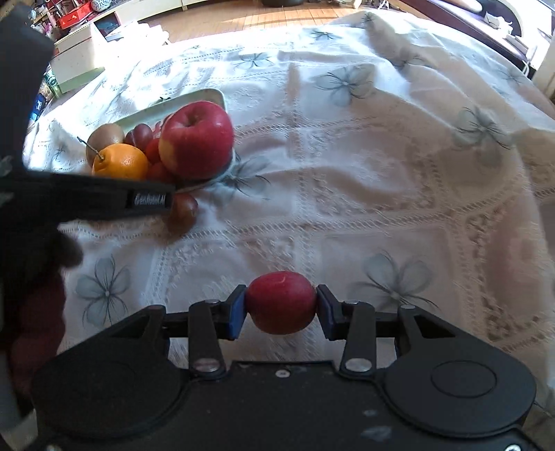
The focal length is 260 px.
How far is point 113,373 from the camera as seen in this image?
0.148 ft

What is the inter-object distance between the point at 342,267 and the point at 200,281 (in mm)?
117

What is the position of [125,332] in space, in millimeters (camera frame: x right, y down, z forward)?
(-51, 34, 67)

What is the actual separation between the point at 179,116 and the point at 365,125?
19.2cm

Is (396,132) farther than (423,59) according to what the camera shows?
No

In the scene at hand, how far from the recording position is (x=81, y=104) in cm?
43.4

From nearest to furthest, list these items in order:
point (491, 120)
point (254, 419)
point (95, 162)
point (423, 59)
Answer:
point (254, 419), point (491, 120), point (95, 162), point (423, 59)

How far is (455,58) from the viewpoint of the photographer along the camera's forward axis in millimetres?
273

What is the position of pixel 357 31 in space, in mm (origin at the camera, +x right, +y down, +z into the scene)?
(160, -431, 429)

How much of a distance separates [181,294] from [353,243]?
0.494 feet

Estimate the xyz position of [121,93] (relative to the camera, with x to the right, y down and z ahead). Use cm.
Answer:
(-31.1, -25.8, 37.4)

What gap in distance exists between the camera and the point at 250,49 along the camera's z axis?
1.273 ft

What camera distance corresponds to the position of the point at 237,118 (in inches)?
11.32

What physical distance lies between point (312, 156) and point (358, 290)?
5.39 inches

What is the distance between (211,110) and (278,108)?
0.305ft

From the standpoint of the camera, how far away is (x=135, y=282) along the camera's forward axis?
0.693 ft

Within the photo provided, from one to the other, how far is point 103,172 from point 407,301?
0.298 metres

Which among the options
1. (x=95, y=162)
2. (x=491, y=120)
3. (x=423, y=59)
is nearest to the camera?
(x=491, y=120)

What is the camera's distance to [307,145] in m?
0.258

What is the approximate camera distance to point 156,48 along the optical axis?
1.631 ft

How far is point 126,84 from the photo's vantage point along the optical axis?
0.402m

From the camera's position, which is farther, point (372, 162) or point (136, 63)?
point (136, 63)
